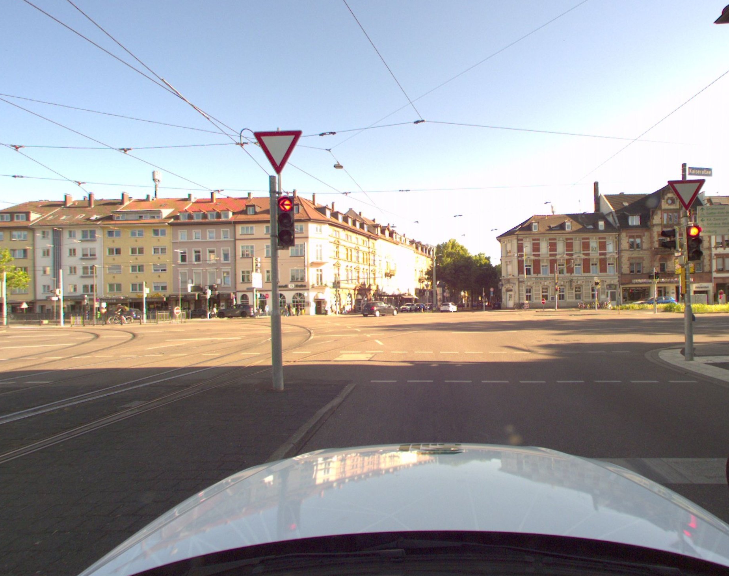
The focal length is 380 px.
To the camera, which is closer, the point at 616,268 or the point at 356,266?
the point at 616,268

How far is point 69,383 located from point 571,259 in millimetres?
47144

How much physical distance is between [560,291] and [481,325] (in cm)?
4310

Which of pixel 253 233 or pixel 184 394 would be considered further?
pixel 253 233

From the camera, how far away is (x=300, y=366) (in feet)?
29.0

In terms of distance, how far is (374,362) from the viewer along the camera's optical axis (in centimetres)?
903

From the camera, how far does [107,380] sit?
26.9 feet

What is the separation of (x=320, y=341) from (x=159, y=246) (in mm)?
58882

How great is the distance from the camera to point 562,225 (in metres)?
55.0

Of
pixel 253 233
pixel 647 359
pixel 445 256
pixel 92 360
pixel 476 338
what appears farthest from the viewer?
pixel 445 256

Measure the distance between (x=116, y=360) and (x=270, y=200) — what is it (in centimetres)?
772

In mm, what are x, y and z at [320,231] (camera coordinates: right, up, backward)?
(-6508, 8928, -64226)

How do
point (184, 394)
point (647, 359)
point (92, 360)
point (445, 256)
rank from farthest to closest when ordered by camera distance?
point (445, 256), point (92, 360), point (647, 359), point (184, 394)

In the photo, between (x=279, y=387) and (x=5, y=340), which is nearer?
(x=279, y=387)

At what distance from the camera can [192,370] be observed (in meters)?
8.99

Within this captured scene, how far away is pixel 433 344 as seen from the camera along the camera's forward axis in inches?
490

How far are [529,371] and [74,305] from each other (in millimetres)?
76521

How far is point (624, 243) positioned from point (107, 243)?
78.5 m

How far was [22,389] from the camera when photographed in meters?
7.94

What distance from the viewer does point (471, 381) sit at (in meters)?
6.76

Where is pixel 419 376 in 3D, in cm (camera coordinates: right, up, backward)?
(112, -174, -743)

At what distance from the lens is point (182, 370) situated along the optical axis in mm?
8955

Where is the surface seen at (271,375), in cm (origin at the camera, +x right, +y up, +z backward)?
(-174, -170, -784)
